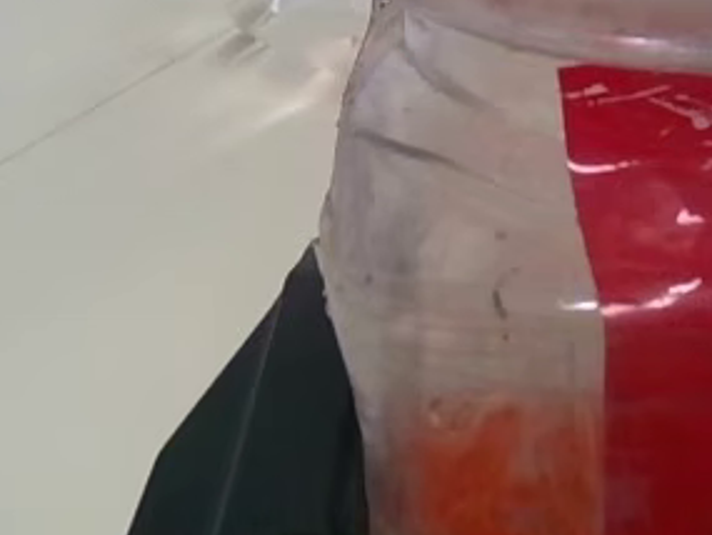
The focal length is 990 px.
front-most of the point at column 181, row 103, the point at column 163, row 466 = The point at column 163, row 466
real distance the point at column 351, row 321 to the point at column 163, row 466 = 1.5 centimeters
viewer distance to the point at column 31, row 228 = 31.9 centimeters
larger camera distance the point at column 351, row 321 or the point at column 88, row 78 = The point at column 88, row 78
viewer distance to the point at column 183, row 486 = 6.5 centimeters
